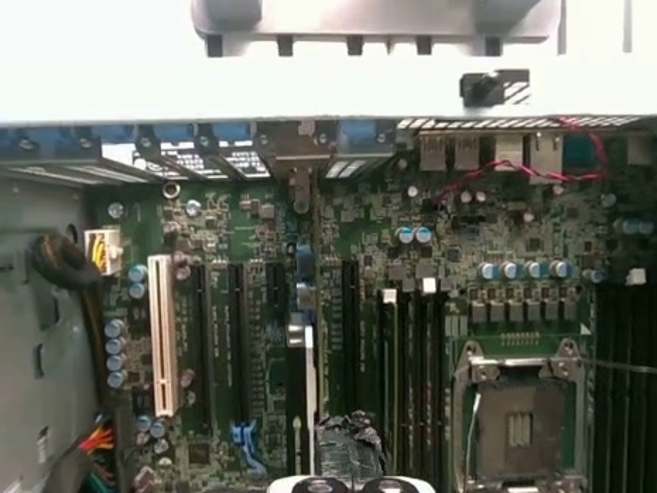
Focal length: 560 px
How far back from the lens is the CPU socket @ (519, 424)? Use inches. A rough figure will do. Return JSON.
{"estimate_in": 12}
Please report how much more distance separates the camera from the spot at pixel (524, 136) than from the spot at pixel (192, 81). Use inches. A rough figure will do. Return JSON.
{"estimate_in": 5}
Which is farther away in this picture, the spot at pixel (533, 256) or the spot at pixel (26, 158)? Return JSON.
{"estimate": "spot at pixel (533, 256)"}
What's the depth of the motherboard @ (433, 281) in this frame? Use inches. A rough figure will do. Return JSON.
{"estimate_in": 11}
